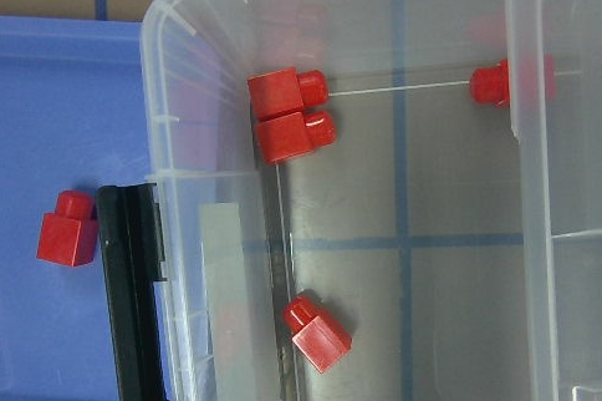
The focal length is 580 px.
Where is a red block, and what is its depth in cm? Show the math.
Location: (69, 232)
Edge pixels: (63, 265), (76, 191)
Apparent span = sqrt((76 - 63)^2 + (265 - 191)^2) = 75 px
Real span: about 5.8 cm
Depth = focal length * real span / apparent span = 580 * 5.8 / 75 = 44.9 cm
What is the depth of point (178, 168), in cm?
30.8
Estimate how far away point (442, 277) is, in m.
0.471
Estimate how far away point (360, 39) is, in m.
0.387
